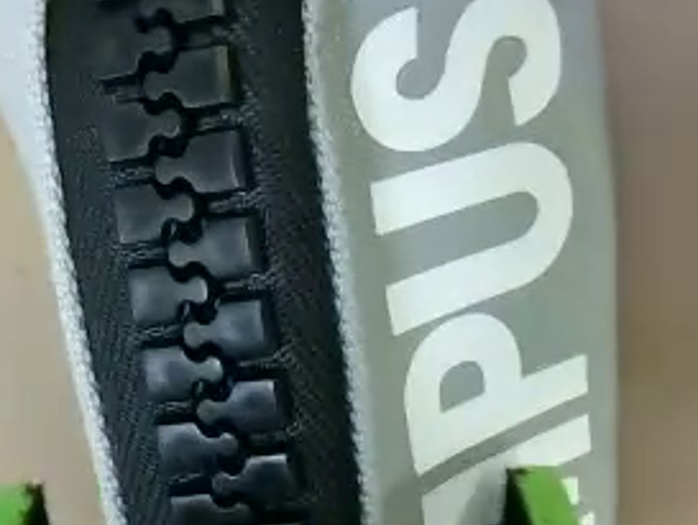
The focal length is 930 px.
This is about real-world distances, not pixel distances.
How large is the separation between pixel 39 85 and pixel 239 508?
0.174 ft

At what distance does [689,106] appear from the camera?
0.523 feet

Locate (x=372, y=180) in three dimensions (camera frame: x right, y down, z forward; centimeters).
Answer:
(0.3, -1.1, 12.1)

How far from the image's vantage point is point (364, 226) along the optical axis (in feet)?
0.394

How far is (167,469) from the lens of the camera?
0.104 metres

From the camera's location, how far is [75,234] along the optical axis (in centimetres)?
10.1

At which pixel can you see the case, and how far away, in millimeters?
[423,157], 126 millimeters

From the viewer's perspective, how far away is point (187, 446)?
103 mm

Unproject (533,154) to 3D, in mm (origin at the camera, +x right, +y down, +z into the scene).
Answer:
(28, -16, 139)

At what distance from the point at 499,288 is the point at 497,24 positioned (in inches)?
1.54

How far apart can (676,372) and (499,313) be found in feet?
0.181

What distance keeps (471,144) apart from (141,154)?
0.052m

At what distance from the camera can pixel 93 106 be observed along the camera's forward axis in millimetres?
97

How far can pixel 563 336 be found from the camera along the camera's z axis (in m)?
0.153

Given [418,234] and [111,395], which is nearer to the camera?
[111,395]

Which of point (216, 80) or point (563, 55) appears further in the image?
point (563, 55)

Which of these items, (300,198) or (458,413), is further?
(458,413)

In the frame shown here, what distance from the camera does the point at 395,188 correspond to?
0.124 metres
